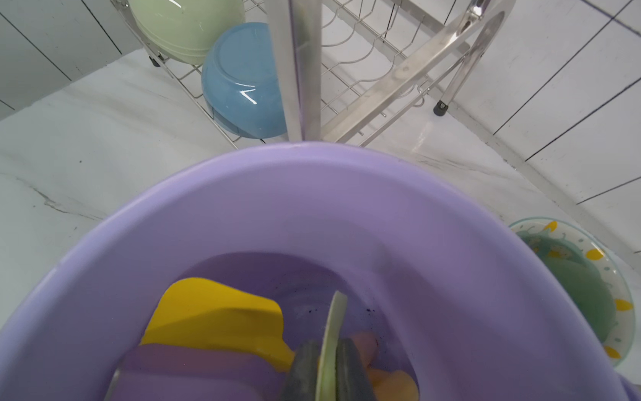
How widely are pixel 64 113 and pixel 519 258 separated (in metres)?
0.473

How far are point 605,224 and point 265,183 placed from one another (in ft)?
1.384

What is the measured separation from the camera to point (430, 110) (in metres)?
0.349

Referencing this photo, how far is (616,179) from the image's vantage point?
0.912 ft

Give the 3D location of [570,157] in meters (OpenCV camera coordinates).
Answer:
(0.300, -0.048, 0.302)

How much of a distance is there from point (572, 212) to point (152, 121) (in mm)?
533

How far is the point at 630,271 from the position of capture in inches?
10.81

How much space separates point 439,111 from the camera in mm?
340

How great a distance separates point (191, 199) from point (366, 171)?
74 mm

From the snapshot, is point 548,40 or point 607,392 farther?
point 548,40

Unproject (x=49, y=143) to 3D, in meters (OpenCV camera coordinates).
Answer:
(-0.321, -0.063, 0.313)

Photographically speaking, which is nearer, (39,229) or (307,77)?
(307,77)

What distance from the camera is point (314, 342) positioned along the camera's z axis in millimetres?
90

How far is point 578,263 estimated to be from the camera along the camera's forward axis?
8.46 inches

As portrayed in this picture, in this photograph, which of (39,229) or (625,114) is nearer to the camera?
(625,114)

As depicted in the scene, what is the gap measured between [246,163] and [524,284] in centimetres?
11.5

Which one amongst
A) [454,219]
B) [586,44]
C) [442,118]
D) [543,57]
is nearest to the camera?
[454,219]

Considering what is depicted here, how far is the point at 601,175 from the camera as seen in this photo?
28.7 cm

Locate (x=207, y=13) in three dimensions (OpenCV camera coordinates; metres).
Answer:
(-0.109, -0.169, 0.256)

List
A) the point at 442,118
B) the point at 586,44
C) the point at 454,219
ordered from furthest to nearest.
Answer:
the point at 442,118 → the point at 586,44 → the point at 454,219

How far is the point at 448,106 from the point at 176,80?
0.363 m

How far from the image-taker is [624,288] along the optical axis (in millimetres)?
213

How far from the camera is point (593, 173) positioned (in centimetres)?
29.2
